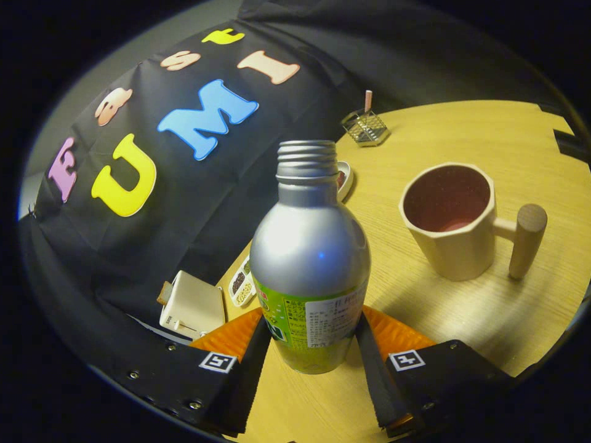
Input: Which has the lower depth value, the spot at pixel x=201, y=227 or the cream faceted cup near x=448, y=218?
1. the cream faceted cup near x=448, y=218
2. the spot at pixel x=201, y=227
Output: 1
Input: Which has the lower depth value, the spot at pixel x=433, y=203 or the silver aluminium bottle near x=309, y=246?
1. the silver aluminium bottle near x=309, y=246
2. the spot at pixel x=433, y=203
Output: 1
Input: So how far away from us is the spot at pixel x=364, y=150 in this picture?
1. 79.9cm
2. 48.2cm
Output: 2
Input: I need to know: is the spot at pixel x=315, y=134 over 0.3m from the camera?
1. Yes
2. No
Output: 1
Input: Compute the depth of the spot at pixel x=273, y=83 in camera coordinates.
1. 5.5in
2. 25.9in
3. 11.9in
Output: 2
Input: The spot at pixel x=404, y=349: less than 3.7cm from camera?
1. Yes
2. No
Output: 2
